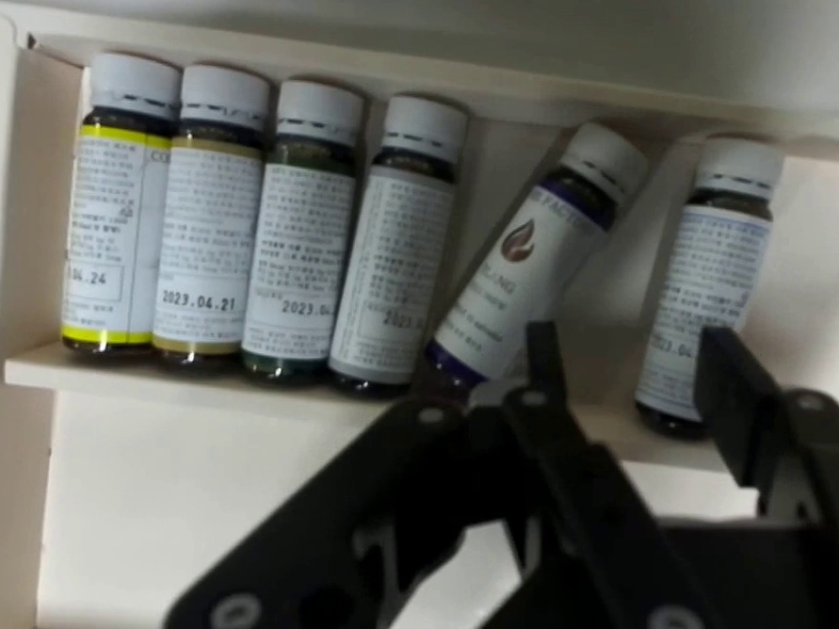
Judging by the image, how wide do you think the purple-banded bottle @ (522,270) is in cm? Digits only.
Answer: 2.3
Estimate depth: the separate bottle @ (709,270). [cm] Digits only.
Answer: 17.7
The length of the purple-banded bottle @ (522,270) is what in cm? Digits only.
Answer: 7.8
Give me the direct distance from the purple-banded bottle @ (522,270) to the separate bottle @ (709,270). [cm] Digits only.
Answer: 4.8
